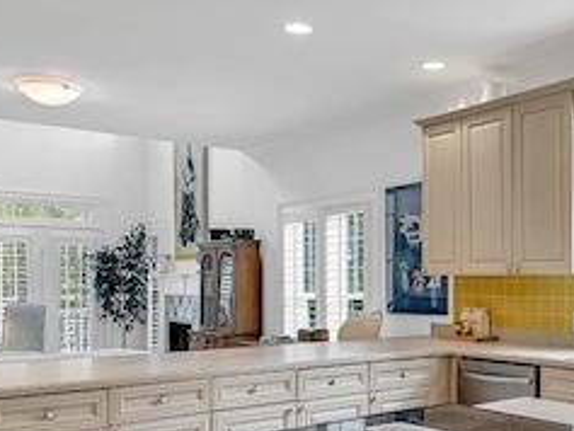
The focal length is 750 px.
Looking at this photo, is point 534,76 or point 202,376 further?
point 534,76

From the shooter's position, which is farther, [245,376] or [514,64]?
[514,64]

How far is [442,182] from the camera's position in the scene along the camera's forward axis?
15.4 ft

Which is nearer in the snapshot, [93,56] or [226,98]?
[93,56]

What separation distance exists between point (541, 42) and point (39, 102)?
10.6 feet

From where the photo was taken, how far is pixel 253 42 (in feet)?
14.1

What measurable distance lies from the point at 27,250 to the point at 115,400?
721cm

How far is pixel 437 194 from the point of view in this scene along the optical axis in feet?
15.5

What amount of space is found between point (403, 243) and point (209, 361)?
213 cm

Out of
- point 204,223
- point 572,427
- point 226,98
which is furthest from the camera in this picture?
point 204,223

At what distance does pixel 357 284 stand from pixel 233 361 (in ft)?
7.89

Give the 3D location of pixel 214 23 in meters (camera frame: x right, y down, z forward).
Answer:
(-0.33, -0.96, 4.01)

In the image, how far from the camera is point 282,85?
5.18m

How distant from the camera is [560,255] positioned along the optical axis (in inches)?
153

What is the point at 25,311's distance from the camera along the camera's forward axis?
931cm

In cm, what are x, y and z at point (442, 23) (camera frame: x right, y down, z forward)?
(80, -98, 383)

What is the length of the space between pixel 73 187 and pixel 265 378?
732 cm

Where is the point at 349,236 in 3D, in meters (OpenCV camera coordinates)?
(0.53, 0.17, 6.08)

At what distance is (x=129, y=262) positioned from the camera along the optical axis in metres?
10.2

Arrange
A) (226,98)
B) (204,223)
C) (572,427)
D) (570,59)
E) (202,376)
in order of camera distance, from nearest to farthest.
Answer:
(572,427) → (202,376) → (570,59) → (226,98) → (204,223)

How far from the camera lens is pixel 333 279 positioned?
6.29 meters

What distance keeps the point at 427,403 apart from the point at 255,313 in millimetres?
3331

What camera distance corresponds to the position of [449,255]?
15.1 ft
